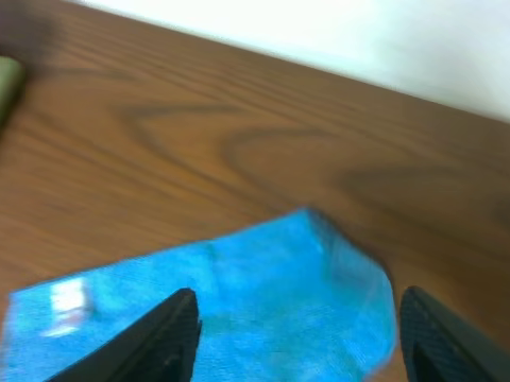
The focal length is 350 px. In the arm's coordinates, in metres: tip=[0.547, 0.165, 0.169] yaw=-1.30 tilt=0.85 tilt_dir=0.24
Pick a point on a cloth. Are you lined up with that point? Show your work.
Cloth: at (293, 292)
Going straight down, the gripper lands at: (287, 332)
Error right in the image ≈ 0.004 m
Error up in the image ≈ 0.028 m
Image right, in the arm's axes = (cos(yaw), sin(yaw)) = (cos(-1.30), sin(-1.30)) = (0.267, -0.964)
Image up, in the arm's axes = (-sin(yaw), cos(yaw)) = (0.964, 0.267)
Move = error right × image right + error up × image up = 0.004 × (0.267, -0.964) + 0.028 × (0.964, 0.267) = (0.028, 0.004) m
Goal = tip + move = (0.547, 0.165) + (0.028, 0.004) = (0.575, 0.169) m
Distance to move = √(0.028² + 0.004²) = 0.028 m
Lined up (within 0.02 m)? 0.028 ≥ 0.02, so no
